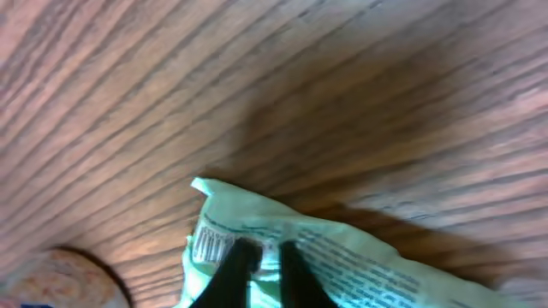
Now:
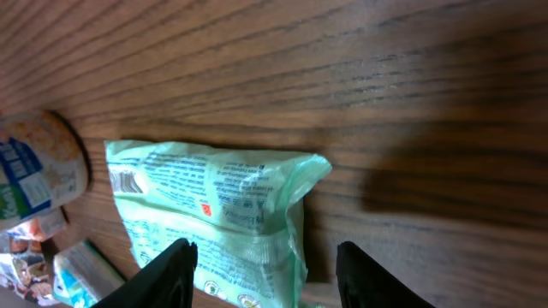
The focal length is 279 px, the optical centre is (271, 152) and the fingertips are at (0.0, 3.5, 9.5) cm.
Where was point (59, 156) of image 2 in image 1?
[93, 302]
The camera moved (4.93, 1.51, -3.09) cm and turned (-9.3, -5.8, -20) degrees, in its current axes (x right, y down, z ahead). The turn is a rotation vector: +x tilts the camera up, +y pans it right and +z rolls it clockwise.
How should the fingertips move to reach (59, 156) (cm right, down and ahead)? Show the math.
Same point in image 1: (93, 302)
Lens distortion: small
With the camera's turn undone = (93, 302) rotated by (9.3, 5.8, 20) degrees = (110, 186)
Shift in x = 110 − 59 = 51 px
Pixels from centre = 110 − 271 = -161 px
Depth = (focal length × move right − pixels from centre × move ahead) ÷ shift = (279 × 4.93 − (-161) × (-3.09)) ÷ 51 = (1375.47 − 497.49) ÷ 51 = 877.98 ÷ 51 = 17.2 cm
Right of the camera ≈ -13.2 cm
Down from the camera ≈ 0.2 cm
From the fingertips = (right, down, depth) − fingertips = (-13.2, 0.2, 17.2) − (0.0, 3.5, 9.5) = (-13.2, -3.3, 7.7) cm
Between the fingers? no
